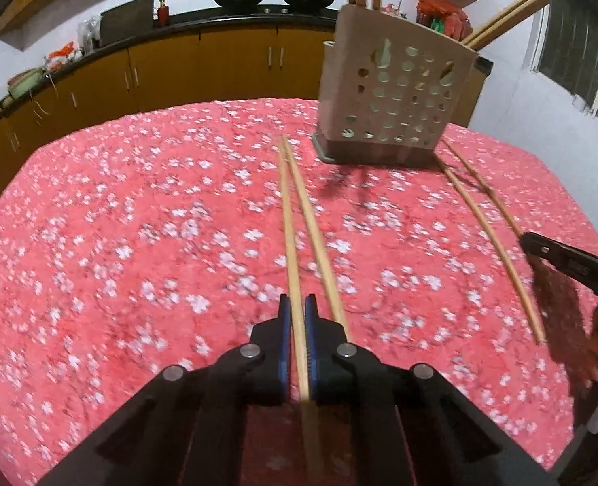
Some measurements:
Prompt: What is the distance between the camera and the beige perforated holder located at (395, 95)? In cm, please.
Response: 17

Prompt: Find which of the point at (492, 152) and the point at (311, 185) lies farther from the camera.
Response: point at (492, 152)

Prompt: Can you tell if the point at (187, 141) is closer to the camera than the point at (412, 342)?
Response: Nope

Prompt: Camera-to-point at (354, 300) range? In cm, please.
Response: 13

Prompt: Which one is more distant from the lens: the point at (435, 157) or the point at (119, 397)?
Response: point at (435, 157)

